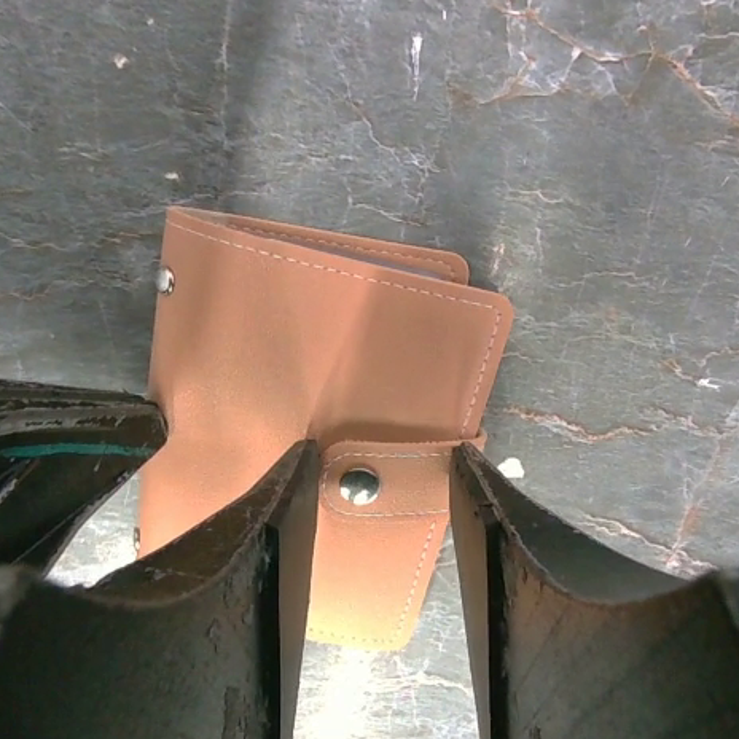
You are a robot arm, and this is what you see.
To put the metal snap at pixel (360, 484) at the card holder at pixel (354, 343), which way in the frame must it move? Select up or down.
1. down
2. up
2
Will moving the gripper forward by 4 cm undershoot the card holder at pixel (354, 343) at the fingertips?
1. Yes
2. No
2
